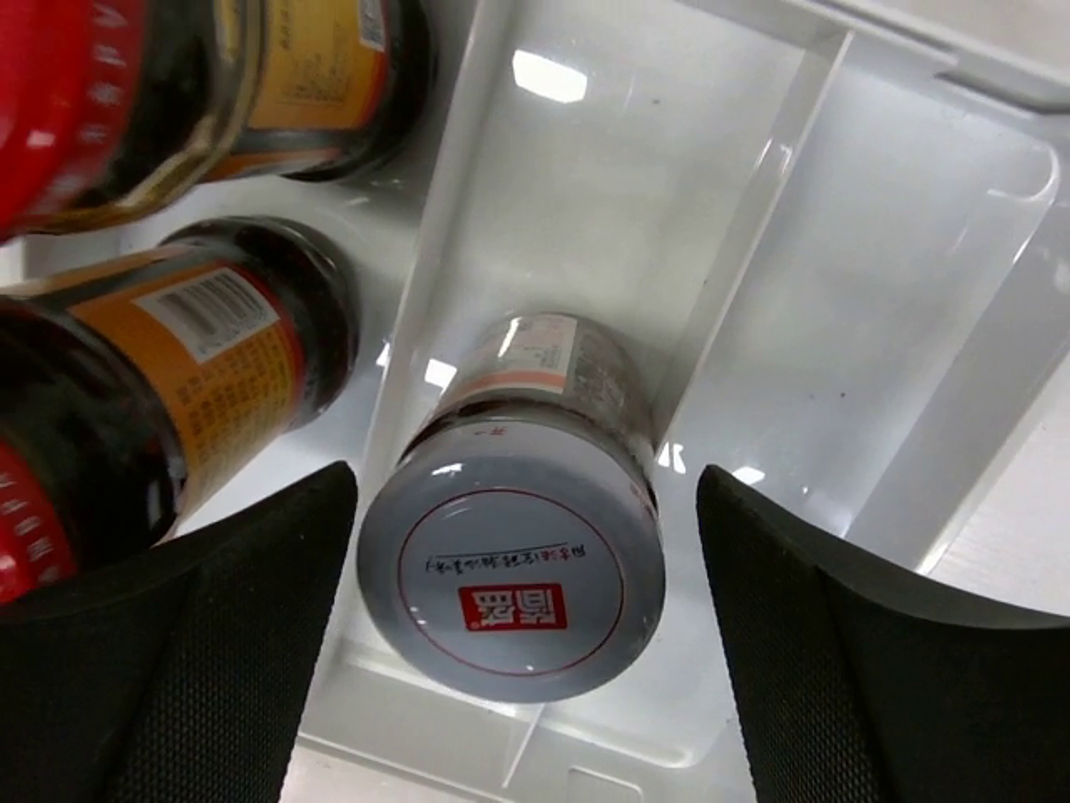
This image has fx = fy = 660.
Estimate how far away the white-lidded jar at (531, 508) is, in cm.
12.6
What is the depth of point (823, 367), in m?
0.201
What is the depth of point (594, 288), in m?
0.199
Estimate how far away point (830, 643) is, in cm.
7.9
